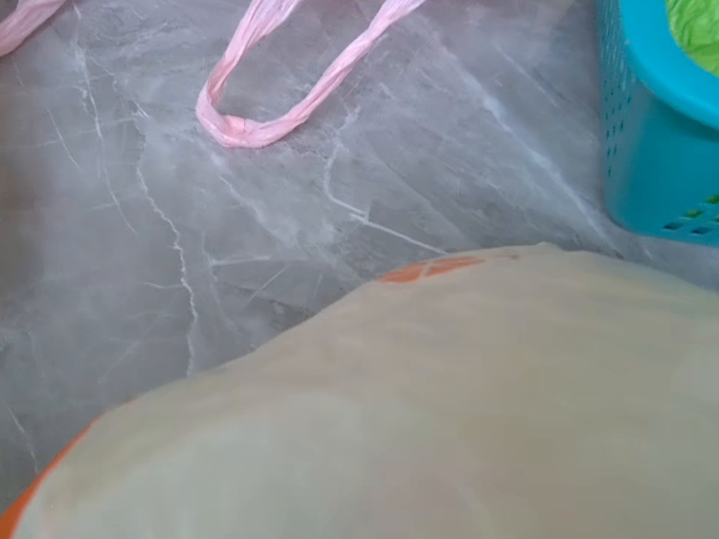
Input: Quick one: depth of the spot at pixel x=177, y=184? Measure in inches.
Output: The depth is 10.0 inches.
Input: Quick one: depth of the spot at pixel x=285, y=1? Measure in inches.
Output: The depth is 9.7 inches.
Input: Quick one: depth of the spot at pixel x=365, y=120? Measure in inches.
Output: The depth is 10.7 inches.
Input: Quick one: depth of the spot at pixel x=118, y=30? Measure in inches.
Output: The depth is 12.0 inches.
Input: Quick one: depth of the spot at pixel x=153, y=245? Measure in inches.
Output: The depth is 9.3 inches.
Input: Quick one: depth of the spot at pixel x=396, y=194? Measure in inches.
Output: The depth is 9.9 inches.
